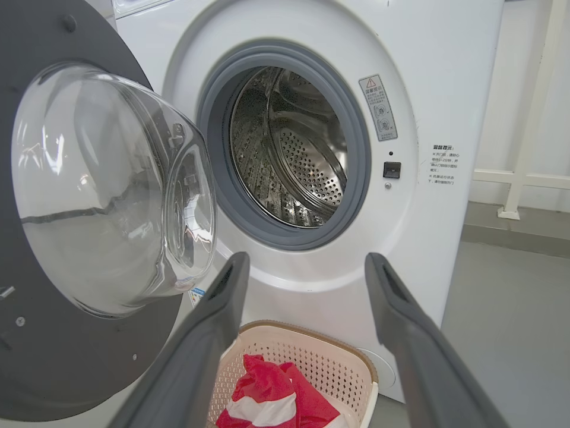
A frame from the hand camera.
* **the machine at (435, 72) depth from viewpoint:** 29 cm.
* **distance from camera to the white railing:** 82 cm.
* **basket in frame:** Yes.
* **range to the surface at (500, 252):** 90 cm.
